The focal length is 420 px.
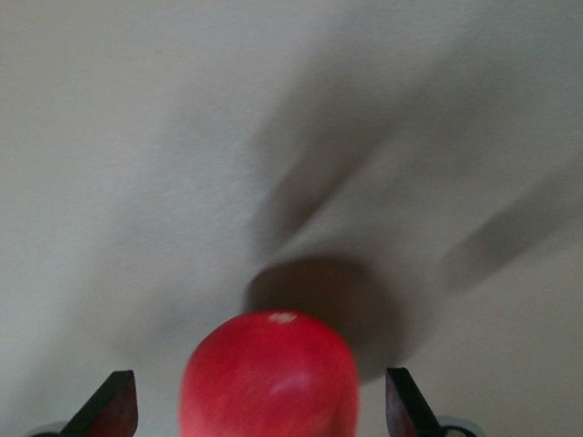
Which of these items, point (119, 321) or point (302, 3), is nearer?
point (302, 3)

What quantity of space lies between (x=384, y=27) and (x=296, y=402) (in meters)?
0.12

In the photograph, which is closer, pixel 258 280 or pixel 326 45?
pixel 326 45

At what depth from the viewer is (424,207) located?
15.9cm

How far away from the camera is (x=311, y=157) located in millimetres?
161

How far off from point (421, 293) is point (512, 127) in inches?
2.89

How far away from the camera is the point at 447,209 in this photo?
157 mm

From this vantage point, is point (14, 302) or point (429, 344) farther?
point (14, 302)

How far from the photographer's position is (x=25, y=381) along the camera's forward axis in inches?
10.53

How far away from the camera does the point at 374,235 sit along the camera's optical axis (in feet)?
0.56

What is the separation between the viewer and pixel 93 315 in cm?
22.6

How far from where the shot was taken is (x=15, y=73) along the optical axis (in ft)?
0.57

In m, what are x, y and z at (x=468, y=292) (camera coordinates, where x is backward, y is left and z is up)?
(-0.171, -0.072, -0.030)

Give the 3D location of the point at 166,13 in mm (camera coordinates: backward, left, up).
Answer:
(-149, 44, 73)

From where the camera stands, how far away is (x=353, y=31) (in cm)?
13.8

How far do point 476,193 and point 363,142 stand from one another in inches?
1.76

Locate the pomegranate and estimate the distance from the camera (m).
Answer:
(270, 397), 0.131 m
